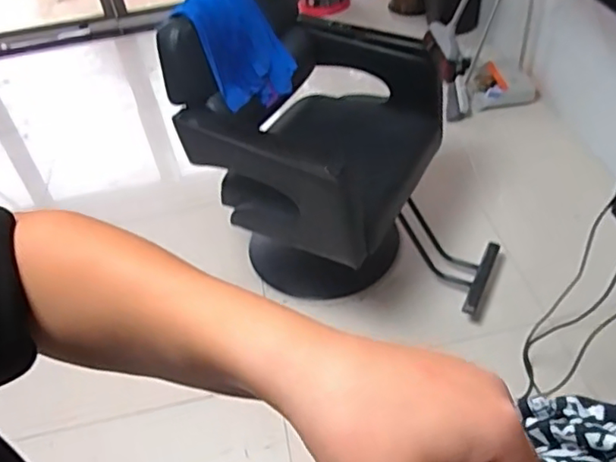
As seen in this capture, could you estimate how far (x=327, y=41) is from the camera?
1.712 meters

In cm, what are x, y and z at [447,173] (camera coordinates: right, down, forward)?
(49.8, -20.7, 208.4)

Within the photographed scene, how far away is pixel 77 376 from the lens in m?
1.545

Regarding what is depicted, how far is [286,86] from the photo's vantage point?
5.275 ft

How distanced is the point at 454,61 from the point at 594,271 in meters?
1.397

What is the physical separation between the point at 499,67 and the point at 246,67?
1367mm

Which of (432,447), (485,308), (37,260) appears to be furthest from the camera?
(485,308)

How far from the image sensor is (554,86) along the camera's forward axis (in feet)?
7.768

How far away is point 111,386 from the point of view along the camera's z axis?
1551 millimetres

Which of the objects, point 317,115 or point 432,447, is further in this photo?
point 317,115

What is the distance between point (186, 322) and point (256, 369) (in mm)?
45

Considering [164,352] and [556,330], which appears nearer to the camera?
[164,352]

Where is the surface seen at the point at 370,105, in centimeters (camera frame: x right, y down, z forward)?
(19.2, -38.5, 178.8)

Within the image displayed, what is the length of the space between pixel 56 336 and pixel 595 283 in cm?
127.8

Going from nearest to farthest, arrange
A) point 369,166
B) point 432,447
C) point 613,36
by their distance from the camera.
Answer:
1. point 432,447
2. point 369,166
3. point 613,36

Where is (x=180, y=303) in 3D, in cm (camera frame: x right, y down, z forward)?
(-6.1, 3.4, 28.3)

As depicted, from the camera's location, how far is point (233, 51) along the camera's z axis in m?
1.496

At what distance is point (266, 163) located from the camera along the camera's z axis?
1364mm

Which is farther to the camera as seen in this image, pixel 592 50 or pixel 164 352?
pixel 592 50

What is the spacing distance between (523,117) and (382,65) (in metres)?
0.757

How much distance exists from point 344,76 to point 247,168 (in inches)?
20.02

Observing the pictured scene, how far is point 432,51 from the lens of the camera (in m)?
1.635

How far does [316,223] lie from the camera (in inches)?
56.47
